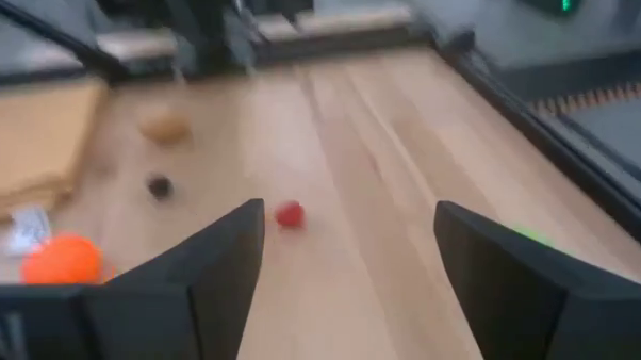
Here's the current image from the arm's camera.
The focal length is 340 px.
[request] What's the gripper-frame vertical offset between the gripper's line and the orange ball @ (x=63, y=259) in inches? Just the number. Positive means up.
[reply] -4.3
